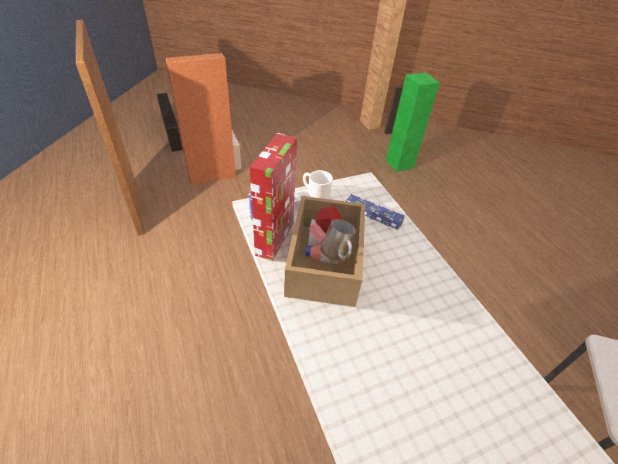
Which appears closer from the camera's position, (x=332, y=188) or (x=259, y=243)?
(x=259, y=243)

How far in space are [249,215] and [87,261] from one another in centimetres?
147.3

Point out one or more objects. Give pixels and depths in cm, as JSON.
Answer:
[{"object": "box", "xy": [379, 213], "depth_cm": 129.8}, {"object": "mug", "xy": [319, 189], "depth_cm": 131.4}, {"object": "block", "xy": [317, 232], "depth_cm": 113.0}]

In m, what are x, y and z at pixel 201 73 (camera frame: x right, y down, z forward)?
(-0.639, -0.942, 2.297)

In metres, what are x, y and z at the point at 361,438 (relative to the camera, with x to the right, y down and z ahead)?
(0.112, 0.444, 0.834)

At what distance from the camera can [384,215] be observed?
4.236 feet

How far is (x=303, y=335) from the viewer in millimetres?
999

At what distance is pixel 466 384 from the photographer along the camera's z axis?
3.058 feet

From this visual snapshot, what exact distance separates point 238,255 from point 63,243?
105.8 cm

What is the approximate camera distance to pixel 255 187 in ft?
3.236

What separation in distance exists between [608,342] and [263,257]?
144.4cm

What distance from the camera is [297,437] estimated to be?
1.665 metres

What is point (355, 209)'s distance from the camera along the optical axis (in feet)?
3.928

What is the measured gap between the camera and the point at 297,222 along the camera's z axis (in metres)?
1.120

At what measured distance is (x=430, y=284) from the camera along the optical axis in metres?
1.140

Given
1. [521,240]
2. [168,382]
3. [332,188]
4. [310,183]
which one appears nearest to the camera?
[310,183]

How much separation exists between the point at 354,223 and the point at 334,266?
6.52 inches

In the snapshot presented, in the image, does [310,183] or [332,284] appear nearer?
[332,284]
